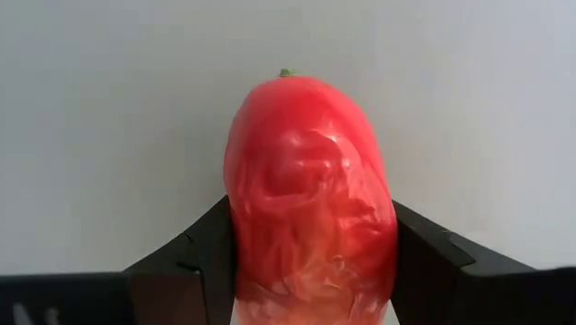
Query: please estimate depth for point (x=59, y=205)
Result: 14.2 centimetres
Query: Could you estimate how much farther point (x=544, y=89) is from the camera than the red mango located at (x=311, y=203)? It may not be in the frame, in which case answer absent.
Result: 7.7 centimetres
